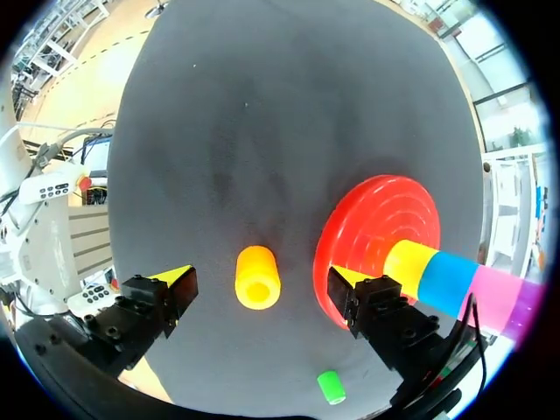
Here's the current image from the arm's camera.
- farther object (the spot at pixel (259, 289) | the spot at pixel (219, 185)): the spot at pixel (219, 185)
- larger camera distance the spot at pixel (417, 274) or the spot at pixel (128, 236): the spot at pixel (128, 236)
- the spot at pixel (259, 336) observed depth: 16 centimetres
